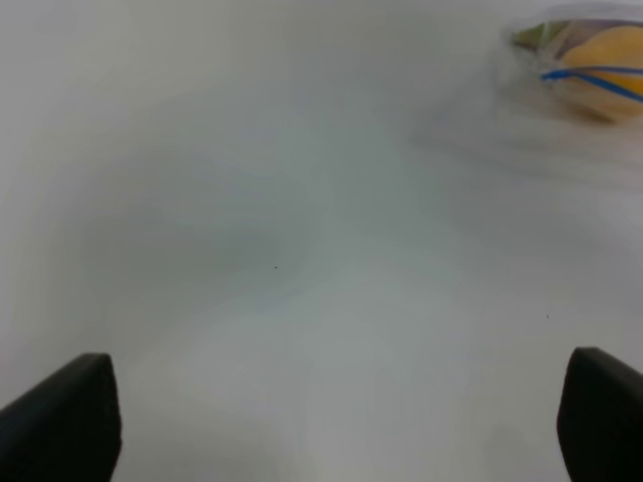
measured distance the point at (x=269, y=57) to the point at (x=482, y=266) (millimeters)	272
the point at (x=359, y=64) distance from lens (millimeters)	542
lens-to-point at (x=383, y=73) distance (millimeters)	535
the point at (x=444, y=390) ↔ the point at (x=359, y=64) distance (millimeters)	309
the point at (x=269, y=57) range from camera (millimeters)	543
